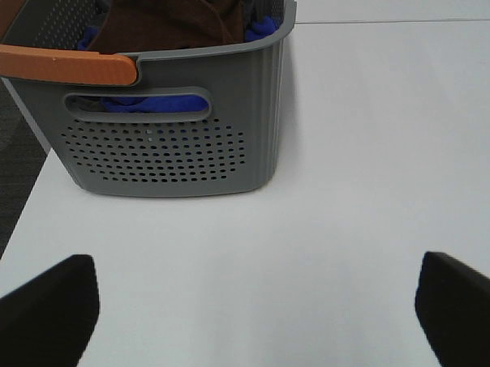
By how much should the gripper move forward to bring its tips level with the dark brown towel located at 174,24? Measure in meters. 0.409 meters.
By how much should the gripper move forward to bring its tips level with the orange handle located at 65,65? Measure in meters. 0.210 meters.
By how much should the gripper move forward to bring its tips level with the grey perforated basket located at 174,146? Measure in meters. 0.261 meters.
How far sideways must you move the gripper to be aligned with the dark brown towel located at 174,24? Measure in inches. Left: 3.6 inches.
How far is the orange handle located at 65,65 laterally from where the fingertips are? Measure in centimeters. Left: 14.0 centimeters.
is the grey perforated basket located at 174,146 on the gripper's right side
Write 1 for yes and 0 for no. 0
